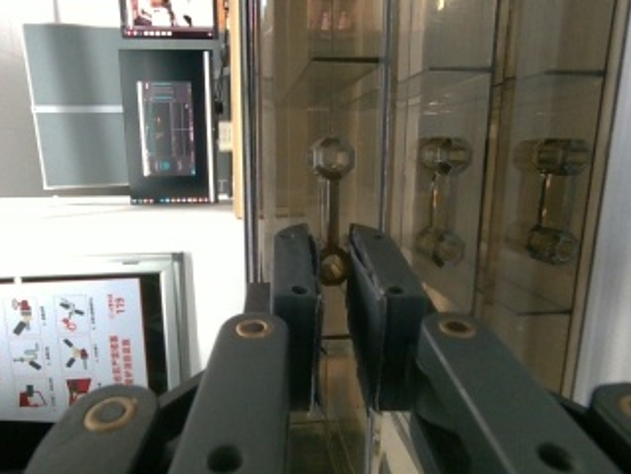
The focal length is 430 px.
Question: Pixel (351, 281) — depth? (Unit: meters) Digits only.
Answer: 0.101

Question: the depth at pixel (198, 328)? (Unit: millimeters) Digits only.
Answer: 1419

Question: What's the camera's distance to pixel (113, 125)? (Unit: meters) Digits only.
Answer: 1.767

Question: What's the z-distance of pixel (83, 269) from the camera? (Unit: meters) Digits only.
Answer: 1.313

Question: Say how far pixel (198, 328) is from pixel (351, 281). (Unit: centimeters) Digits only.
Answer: 141.1

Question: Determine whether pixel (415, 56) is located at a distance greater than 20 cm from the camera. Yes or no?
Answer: No

